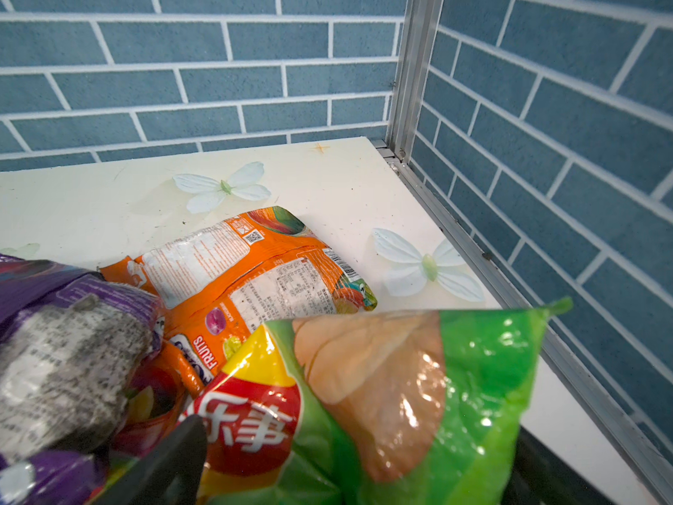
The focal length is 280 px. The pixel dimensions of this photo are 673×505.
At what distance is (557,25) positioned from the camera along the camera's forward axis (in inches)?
9.02

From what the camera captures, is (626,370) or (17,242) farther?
(17,242)

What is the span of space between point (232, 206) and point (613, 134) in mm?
331

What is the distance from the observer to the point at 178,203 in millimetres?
312

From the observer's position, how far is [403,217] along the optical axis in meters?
0.310

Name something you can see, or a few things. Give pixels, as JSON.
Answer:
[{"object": "green packet", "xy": [411, 394]}]

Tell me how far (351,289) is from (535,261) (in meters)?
0.213

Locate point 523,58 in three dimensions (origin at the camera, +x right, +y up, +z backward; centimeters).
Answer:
(17.0, 16.5, -26.2)

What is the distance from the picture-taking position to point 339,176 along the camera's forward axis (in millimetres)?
362

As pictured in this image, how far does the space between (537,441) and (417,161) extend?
43.8 cm

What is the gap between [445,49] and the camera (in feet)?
1.177

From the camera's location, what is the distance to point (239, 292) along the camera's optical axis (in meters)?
0.170

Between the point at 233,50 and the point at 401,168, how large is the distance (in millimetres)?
256

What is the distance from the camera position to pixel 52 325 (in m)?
0.112

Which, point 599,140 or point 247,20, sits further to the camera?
point 247,20

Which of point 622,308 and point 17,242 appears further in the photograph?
point 17,242

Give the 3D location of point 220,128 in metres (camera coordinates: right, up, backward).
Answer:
(-0.159, 0.158, -0.398)

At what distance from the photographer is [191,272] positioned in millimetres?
180
